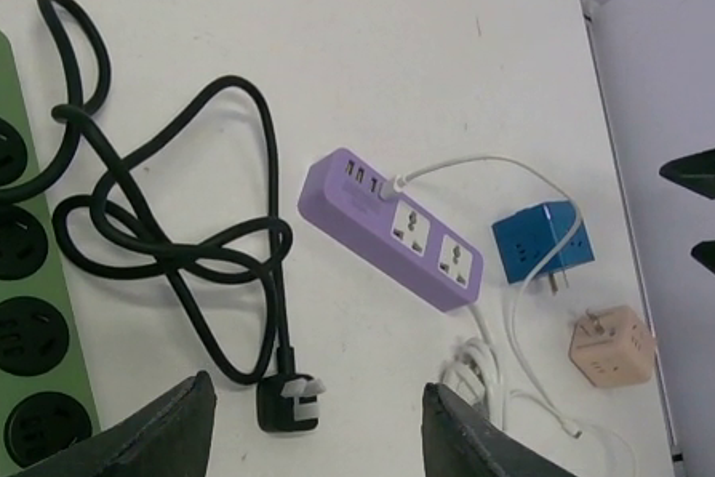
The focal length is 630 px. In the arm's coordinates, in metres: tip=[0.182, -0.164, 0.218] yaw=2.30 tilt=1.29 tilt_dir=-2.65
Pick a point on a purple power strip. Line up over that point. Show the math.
Purple power strip: pixel (392, 234)
Going straight down, the gripper lands at: (51, 458)
Gap right in the picture ≈ 0.196 m
Gap up in the picture ≈ 0.170 m
Picture right, in the arm's axes = (cos(yaw), sin(yaw)) = (cos(2.30), sin(2.30)) = (-0.666, 0.746)
Picture up, in the arm's axes = (-sin(yaw), cos(yaw)) = (-0.746, -0.666)
Move = gap right × picture right + gap up × picture up = 0.196 × (-0.666, 0.746) + 0.170 × (-0.746, -0.666) = (-0.257, 0.033) m
Goal = tip + move = (0.182, -0.164) + (-0.257, 0.033) = (-0.075, -0.131) m
Length of the move = √((-0.257)² + 0.033²) = 0.259 m
Lined up already (within 0.02 m)? 0.259 ≥ 0.02, so no
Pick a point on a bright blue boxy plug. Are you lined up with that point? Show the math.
Bright blue boxy plug: pixel (530, 231)
Going straight down, the gripper lands at: (51, 458)
Gap right in the picture ≈ 0.354 m
Gap up in the picture ≈ 0.220 m
Picture right, in the arm's axes = (cos(yaw), sin(yaw)) = (cos(2.30), sin(2.30)) = (-0.666, 0.746)
Picture up, in the arm's axes = (-sin(yaw), cos(yaw)) = (-0.746, -0.666)
Move = gap right × picture right + gap up × picture up = 0.354 × (-0.666, 0.746) + 0.220 × (-0.746, -0.666) = (-0.400, 0.118) m
Goal = tip + move = (0.182, -0.164) + (-0.400, 0.118) = (-0.218, -0.046) m
Length of the move = √((-0.400)² + 0.118²) = 0.417 m
Lined up (within 0.02 m)? 0.417 ≥ 0.02, so no
